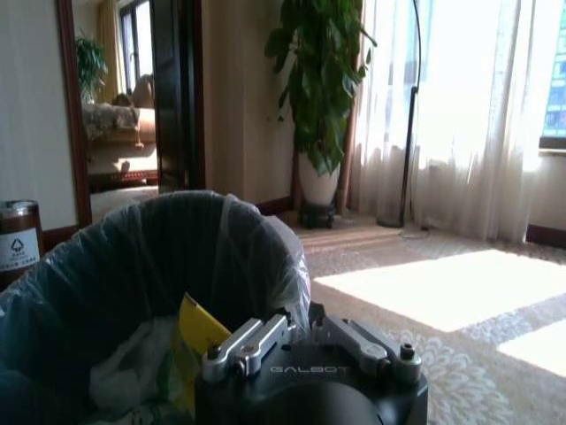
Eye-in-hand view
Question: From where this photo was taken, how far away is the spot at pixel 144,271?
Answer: 0.25 m

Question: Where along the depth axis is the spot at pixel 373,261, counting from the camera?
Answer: 1.62 m

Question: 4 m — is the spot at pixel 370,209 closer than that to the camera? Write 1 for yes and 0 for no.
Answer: 1

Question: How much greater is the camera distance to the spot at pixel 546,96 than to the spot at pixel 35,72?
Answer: 0.33 m

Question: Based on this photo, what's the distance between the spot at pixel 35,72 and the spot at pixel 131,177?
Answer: 1.88 m

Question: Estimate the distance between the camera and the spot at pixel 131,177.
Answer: 3.31 m

